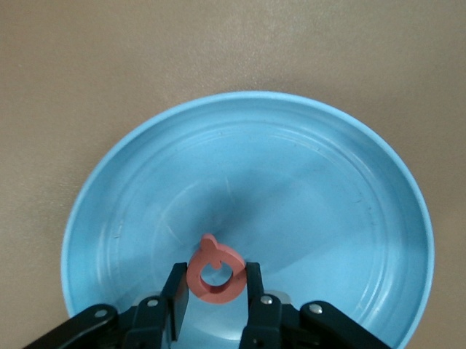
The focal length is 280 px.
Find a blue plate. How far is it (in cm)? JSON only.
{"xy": [305, 175], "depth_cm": 16.0}
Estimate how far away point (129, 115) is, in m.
0.155
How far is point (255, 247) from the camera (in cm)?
16.9
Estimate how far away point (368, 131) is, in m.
0.132
